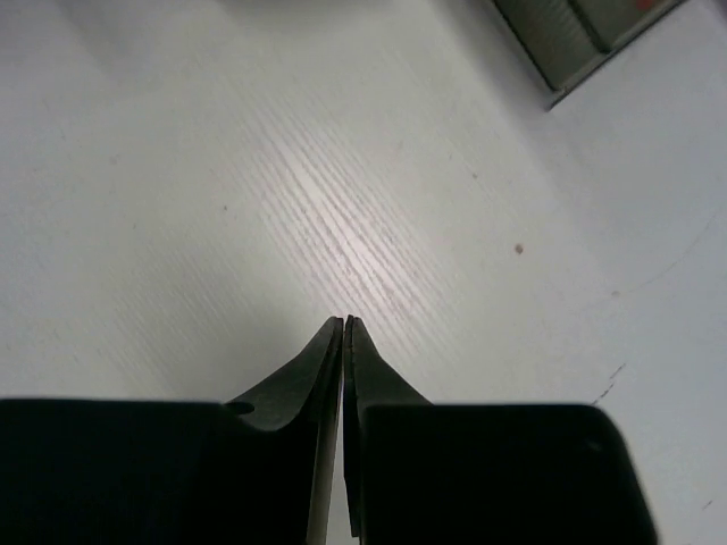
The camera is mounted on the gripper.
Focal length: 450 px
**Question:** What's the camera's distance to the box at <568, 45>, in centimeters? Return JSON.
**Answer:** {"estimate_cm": 27}

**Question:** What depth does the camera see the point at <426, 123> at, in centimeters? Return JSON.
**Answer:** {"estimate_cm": 29}

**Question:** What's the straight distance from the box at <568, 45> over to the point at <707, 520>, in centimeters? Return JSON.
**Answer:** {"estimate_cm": 32}

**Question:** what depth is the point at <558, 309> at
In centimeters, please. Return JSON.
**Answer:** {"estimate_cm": 29}

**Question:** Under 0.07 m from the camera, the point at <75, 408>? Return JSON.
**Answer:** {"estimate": true}

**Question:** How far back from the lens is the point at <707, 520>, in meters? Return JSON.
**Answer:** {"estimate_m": 0.30}

